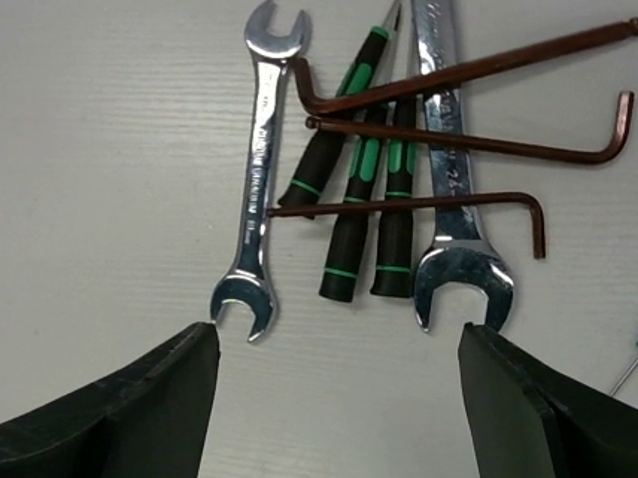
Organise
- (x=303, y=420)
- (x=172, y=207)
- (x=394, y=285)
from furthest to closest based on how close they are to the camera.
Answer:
1. (x=172, y=207)
2. (x=303, y=420)
3. (x=394, y=285)

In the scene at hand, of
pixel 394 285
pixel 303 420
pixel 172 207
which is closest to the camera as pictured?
pixel 394 285

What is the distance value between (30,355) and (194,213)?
12.6 centimetres

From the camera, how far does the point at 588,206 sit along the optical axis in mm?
258

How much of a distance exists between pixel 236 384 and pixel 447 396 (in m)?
0.10

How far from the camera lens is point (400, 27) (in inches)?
11.19

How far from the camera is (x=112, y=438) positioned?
0.277 ft

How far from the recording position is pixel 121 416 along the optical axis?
0.09 m

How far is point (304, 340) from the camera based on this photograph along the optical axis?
0.29 meters

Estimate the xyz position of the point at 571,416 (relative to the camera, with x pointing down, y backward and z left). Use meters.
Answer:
(0.026, -0.083, -0.036)

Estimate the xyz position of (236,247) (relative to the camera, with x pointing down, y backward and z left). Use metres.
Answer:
(0.005, -0.300, 0.042)

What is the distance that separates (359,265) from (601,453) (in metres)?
0.21

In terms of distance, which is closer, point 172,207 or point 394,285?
point 394,285

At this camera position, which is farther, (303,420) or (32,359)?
(32,359)

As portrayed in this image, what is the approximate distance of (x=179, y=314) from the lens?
0.31 meters

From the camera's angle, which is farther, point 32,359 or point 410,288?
point 32,359

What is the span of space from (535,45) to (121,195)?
0.22 metres

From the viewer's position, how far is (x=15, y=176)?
1.102 ft

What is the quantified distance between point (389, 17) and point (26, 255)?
0.770 ft

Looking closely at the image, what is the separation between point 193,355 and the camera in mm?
127

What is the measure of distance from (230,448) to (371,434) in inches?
2.90

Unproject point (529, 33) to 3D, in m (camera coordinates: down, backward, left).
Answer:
(-0.094, -0.268, -0.097)

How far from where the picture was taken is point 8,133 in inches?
13.33
